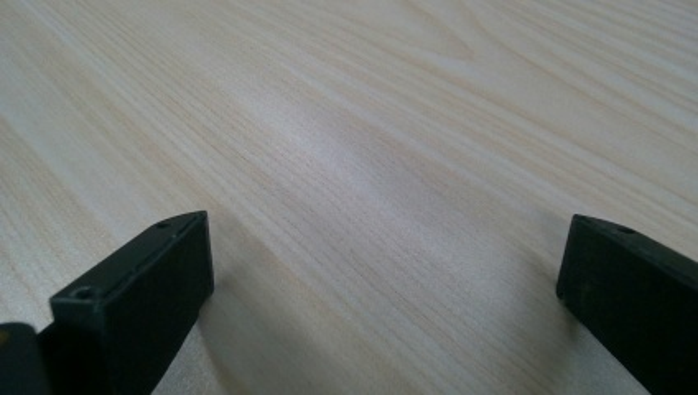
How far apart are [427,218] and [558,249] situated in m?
0.038

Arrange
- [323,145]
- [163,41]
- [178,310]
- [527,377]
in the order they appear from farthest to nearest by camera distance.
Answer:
1. [163,41]
2. [323,145]
3. [527,377]
4. [178,310]

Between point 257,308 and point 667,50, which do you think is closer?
point 257,308

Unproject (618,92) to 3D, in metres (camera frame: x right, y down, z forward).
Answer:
(0.098, -0.038, 0.128)

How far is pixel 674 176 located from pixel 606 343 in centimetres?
7.2

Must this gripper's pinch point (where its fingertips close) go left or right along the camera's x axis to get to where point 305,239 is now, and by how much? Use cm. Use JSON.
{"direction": "left", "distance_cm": 2.1}

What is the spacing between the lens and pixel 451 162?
0.116 meters

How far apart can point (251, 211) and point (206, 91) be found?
5.3 centimetres

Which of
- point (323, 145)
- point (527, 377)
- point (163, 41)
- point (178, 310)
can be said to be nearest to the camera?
point (178, 310)

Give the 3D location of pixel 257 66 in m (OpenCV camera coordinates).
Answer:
(-0.034, -0.050, 0.135)

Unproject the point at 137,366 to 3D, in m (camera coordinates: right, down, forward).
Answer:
(-0.032, 0.025, 0.054)

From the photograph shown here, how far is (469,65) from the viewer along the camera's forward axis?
135 millimetres

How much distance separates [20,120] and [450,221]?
0.151 meters

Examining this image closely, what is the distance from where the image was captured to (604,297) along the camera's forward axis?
7.6 centimetres

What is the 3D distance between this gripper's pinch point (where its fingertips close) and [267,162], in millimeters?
41

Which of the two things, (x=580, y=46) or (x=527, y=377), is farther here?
(x=580, y=46)

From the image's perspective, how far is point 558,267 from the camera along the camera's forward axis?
0.100 m

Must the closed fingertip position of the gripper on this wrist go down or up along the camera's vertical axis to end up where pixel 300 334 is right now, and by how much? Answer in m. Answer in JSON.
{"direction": "down", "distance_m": 0.027}

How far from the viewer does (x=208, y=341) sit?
0.093 metres

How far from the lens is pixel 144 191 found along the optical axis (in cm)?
11.2

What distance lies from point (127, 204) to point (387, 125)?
0.286 feet

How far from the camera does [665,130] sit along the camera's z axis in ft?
0.396

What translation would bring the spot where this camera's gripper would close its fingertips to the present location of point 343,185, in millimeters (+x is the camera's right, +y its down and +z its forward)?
(-10, -12, 0)

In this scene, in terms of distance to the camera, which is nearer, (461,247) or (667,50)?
(461,247)

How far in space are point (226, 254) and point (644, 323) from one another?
98mm

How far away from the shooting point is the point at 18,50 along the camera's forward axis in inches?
5.54

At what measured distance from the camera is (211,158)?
117mm
